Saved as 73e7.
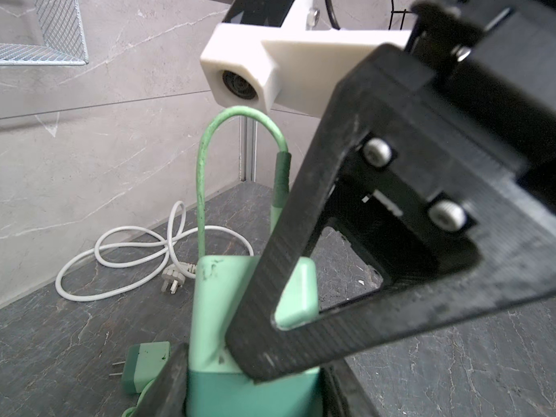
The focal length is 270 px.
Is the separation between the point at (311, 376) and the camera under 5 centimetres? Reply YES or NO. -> NO
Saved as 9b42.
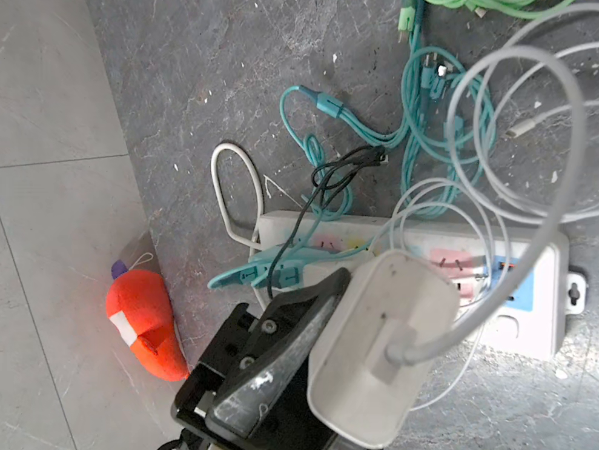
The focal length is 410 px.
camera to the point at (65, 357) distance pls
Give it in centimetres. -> 72.3
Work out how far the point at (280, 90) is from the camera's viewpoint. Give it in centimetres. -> 42.5
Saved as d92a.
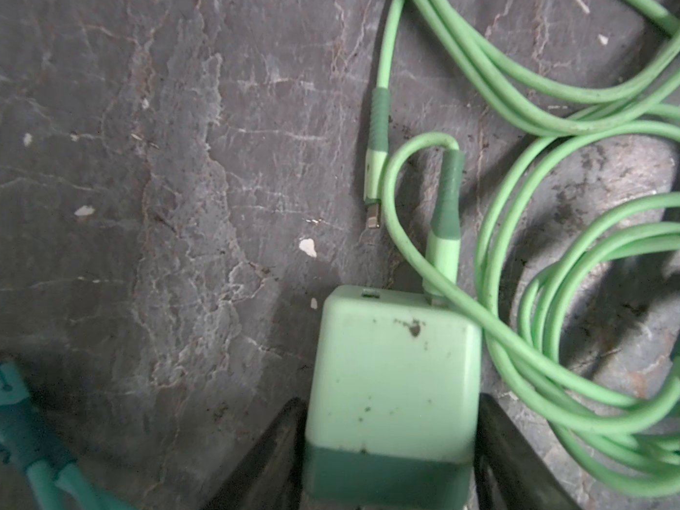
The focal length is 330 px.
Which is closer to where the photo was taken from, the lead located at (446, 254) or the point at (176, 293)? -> lead located at (446, 254)
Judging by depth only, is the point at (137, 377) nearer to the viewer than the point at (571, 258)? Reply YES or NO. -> NO
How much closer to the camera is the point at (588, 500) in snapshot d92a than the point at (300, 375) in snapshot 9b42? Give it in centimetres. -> 10.0
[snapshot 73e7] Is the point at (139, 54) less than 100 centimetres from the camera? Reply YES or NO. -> YES
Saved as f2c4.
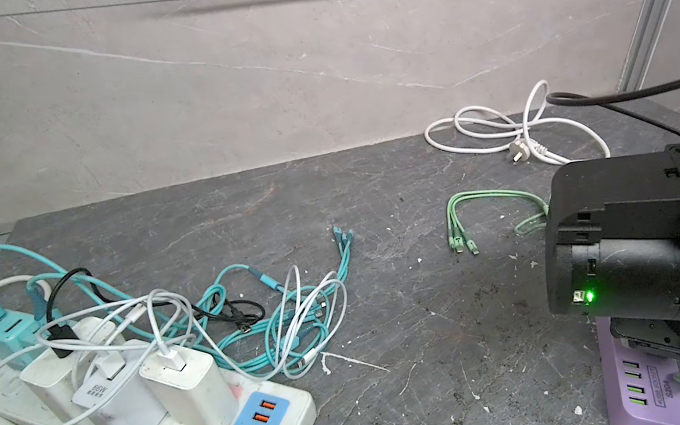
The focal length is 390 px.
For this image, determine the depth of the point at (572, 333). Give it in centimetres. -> 34.2
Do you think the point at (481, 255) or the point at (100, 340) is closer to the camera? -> point at (100, 340)
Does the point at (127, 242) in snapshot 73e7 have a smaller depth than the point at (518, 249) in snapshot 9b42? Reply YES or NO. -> NO
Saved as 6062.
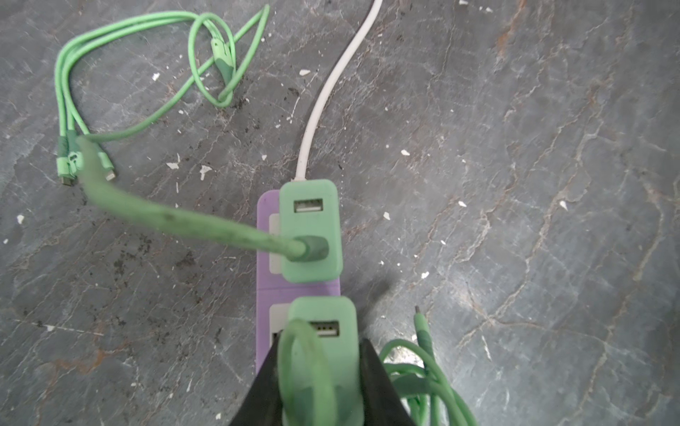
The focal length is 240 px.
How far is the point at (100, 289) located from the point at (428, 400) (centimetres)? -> 21.3
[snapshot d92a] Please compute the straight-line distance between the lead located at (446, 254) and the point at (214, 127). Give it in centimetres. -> 7.9
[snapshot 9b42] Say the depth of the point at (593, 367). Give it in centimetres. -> 24.9
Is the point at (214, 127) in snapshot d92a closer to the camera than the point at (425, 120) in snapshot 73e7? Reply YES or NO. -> NO
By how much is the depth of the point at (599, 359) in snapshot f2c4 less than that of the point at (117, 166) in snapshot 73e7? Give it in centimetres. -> 15.0
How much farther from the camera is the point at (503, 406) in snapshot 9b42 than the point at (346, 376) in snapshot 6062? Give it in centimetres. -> 23.1
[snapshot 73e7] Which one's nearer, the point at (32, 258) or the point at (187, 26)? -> point at (32, 258)
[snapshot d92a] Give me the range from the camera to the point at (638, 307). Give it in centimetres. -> 9.1
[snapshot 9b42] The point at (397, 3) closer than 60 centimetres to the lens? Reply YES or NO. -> YES
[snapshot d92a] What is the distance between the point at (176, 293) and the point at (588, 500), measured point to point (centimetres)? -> 14.4
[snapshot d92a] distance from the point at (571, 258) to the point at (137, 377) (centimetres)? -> 13.3
